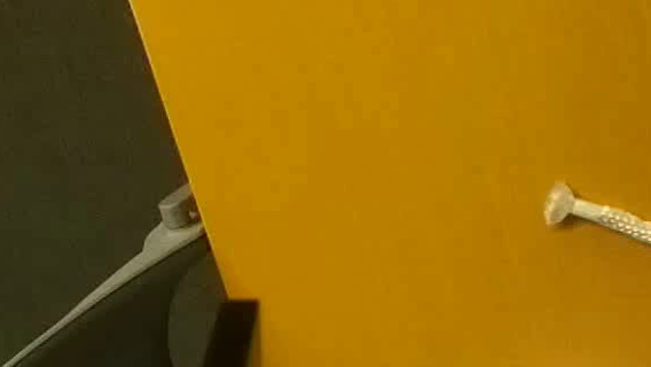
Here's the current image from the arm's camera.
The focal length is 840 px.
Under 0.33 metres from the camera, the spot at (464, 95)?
No.
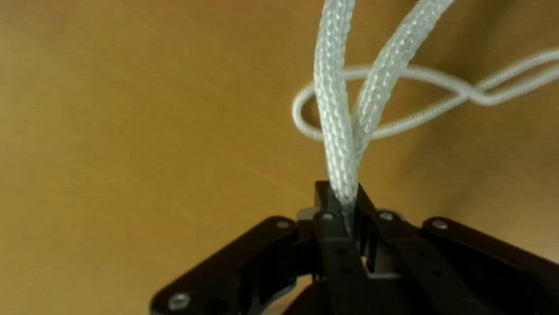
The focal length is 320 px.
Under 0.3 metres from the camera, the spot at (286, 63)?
Yes.
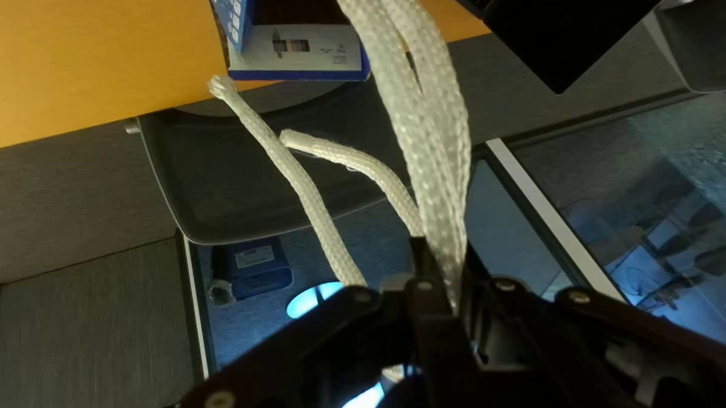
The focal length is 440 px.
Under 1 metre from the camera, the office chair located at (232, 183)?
Yes.
